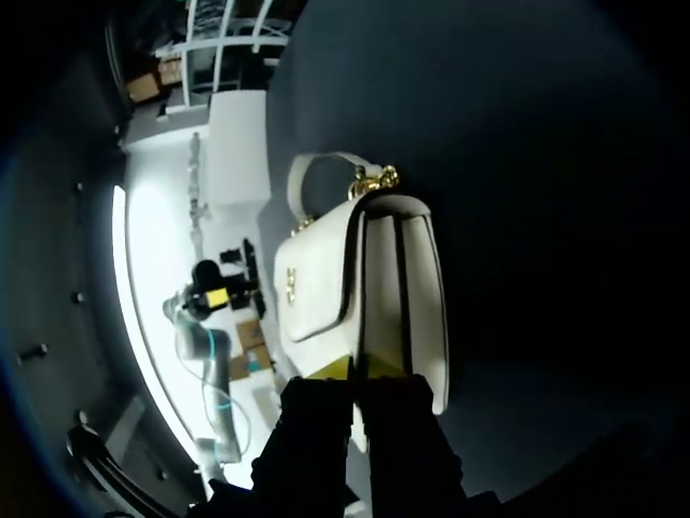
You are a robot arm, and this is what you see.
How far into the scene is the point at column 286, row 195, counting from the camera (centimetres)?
Roughly 35.8 cm from the viewpoint.
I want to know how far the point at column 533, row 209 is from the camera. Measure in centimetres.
Its depth is about 7.1 cm.
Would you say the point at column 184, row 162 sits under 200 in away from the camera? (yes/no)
Yes
